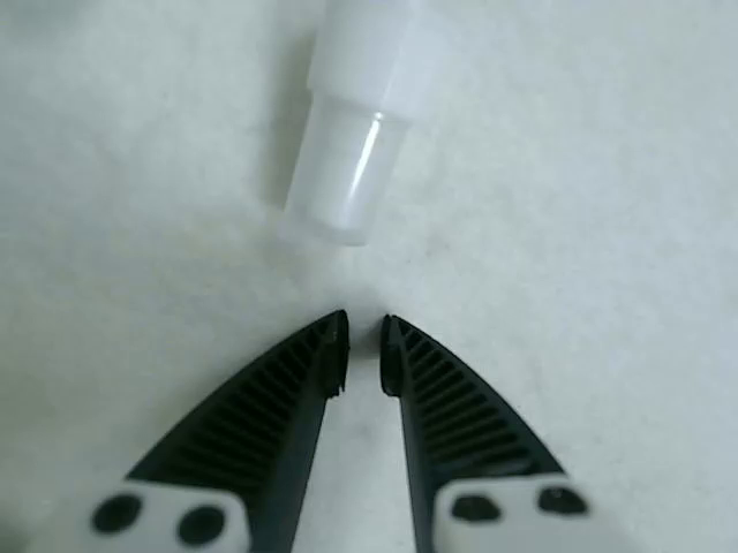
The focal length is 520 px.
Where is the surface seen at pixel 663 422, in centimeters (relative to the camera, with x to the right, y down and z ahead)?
(9.6, 4.9, 17.7)

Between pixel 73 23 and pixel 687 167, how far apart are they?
163mm

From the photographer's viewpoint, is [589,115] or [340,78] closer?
[340,78]

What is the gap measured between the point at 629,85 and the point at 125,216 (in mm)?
135

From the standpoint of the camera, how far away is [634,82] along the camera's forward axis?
0.466 feet

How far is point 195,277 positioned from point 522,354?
0.320ft

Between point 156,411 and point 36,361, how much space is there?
0.031 meters

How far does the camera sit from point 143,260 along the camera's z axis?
5.07 inches

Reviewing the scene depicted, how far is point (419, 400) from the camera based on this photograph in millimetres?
103

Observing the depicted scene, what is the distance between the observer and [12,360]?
0.129 metres

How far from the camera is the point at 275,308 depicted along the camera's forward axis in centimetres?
13.9

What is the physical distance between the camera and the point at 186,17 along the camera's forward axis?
113mm

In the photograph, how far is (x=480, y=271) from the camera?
14.9cm

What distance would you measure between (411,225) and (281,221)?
3.5cm

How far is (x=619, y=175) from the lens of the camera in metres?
0.149

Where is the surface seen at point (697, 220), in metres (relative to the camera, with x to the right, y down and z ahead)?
(0.096, -0.017, 0.158)

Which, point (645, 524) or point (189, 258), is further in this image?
point (645, 524)

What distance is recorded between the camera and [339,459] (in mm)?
157

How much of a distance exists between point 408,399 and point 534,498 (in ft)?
0.110

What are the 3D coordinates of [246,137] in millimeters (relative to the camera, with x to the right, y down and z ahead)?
(-32, -33, 124)

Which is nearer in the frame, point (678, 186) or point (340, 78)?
point (340, 78)
